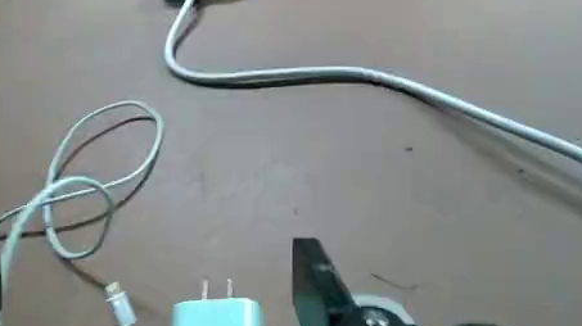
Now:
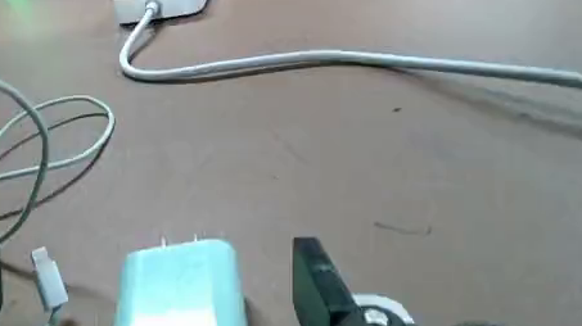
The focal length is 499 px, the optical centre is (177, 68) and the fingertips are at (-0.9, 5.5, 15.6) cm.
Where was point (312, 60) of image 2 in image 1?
[343, 75]
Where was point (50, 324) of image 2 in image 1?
out of view
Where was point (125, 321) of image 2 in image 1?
out of view
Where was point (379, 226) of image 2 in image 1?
[375, 277]
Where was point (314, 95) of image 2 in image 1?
[339, 120]
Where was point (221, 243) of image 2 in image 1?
[249, 301]
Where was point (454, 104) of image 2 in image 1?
[462, 148]
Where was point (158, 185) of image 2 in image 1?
[200, 212]
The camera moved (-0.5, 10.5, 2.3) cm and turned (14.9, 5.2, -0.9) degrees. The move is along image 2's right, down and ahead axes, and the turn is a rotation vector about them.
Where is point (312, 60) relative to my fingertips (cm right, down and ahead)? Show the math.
In image 1: (343, 75)
Lens distortion: small
Without the rotation = (343, 75) rotated by (-14.9, -5.2, 0.9) degrees = (298, 209)
Shift in y = 209 - 60 = 149 px
Pixels from centre = 209 - 68 = 141 px
Depth = (focal length · move down - pixels from centre · move ahead) / shift = (499 · 10.5 - 141 · 2.3) / 149 = (5239.5 - 324.3) / 149 = 4915.2 / 149 = 33.0 cm
Right of the camera = (x - centre x) · depth / focal length = (312 - 177) · 33.0 / 499 = 8.9 cm
Down from the camera = (y - centre y) · depth / focal length = (60 - 68) · 33.0 / 499 = -0.5 cm
From the fingertips = (right, down, depth) - fingertips = (8.9, -0.5, 33.0) - (-0.9, 5.5, 15.6) = (9.8, -6.0, 17.4) cm
Between the fingers? no
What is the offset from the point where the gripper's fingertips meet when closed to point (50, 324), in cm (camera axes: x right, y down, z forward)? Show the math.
In image 1: out of view, so can't triangulate
Estimated depth ≈ 18.6 cm
Right of the camera = (x - centre x) · depth / focal length = (50 - 177) · 18.6 / 499 = -4.7 cm
Down from the camera = (y - centre y) · depth / focal length = (324 - 68) · 18.6 / 499 = 9.5 cm
From the fingertips = (right, down, depth) - fingertips = (-4.7, 9.5, 18.6) - (-0.9, 5.5, 15.6) = (-3.8, 4.0, 3.0) cm
Between the fingers? no
